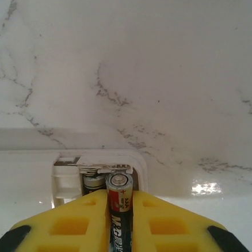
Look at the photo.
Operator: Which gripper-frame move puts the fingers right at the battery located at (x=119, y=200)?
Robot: Should be 0 cm to the right, 1 cm up and 1 cm back.
